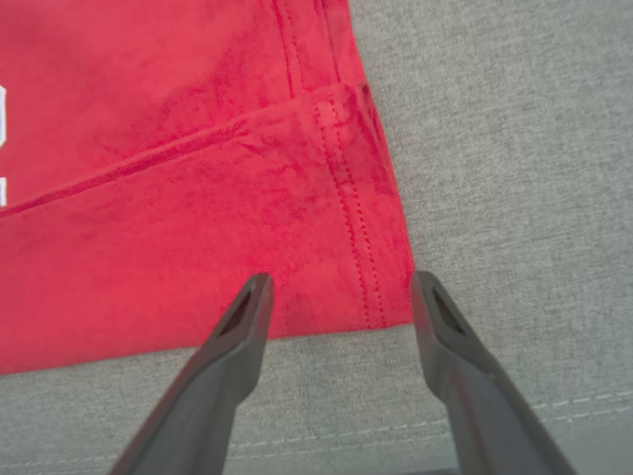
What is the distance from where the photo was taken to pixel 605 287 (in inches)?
4.26

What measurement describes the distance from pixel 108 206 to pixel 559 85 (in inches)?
6.19

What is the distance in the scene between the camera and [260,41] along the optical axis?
0.135m

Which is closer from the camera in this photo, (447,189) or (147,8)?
(447,189)

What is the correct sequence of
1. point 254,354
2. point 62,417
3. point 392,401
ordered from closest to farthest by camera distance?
point 254,354 < point 392,401 < point 62,417

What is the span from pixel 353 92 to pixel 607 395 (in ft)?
0.385

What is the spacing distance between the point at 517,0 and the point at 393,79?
4.8cm

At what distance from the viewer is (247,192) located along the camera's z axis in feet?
0.429

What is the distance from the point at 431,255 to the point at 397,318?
2.2 centimetres

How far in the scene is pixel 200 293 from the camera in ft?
0.432

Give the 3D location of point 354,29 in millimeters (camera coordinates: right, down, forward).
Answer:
(13, -72, 135)

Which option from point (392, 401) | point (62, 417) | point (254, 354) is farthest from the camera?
point (62, 417)

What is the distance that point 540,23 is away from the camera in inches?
4.86

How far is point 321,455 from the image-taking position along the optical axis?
12.0cm

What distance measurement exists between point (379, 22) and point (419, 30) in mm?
14

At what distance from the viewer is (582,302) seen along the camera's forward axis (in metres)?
0.109

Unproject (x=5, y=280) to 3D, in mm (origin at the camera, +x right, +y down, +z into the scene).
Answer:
(-121, 17, 148)

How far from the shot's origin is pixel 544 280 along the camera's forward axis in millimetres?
112

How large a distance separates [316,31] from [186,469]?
0.426 ft

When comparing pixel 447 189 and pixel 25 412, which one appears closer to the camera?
pixel 447 189

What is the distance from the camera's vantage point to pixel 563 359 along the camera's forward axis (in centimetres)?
10.8

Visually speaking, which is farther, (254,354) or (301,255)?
(301,255)

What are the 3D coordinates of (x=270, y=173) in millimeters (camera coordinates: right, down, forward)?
(-15, -21, 129)
